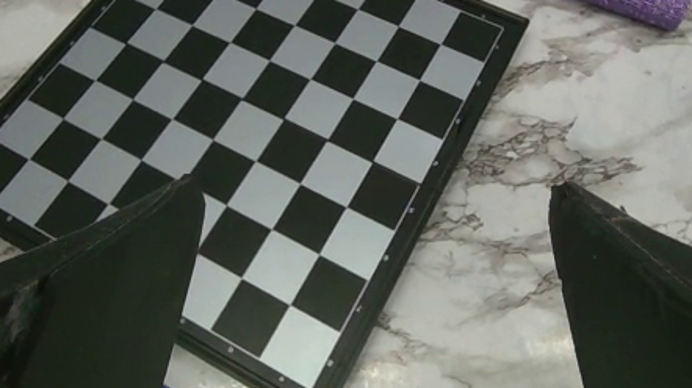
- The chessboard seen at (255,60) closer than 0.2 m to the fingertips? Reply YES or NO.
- NO
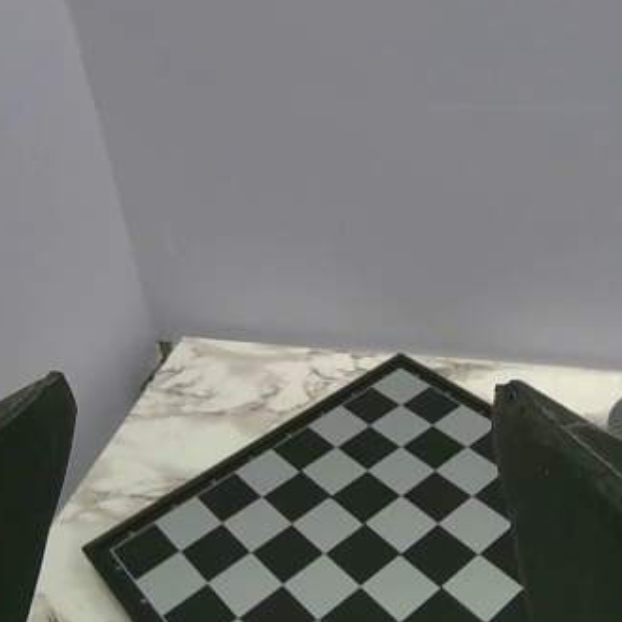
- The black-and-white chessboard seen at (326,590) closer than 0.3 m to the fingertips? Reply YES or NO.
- NO
